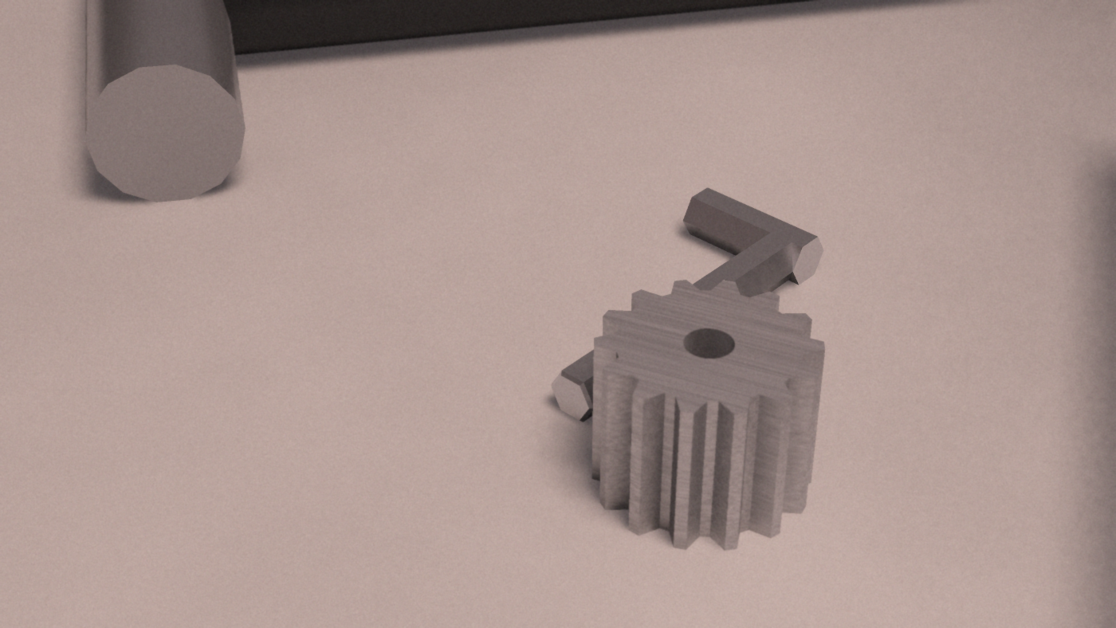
1. Which is further into the scene, point 740,225 or the gear near 705,413?
point 740,225
2. What's the as-the-crow-flies distance from point 740,225 to point 689,512? Use inches. Round it. Just the number.
3
3. Estimate the extra distance from the camera to point 921,123 compared with point 689,512. Use inches. Round it. Just the number.
4
4. How far is point 611,375 from where the picture was taken? Use inches. Round it. Just the number.
9
5. depth of point 829,401
Use inches. Round it. Just the number.
11
6. For this image, determine the depth of point 710,273. Use inches. Round it. Just the number.
11
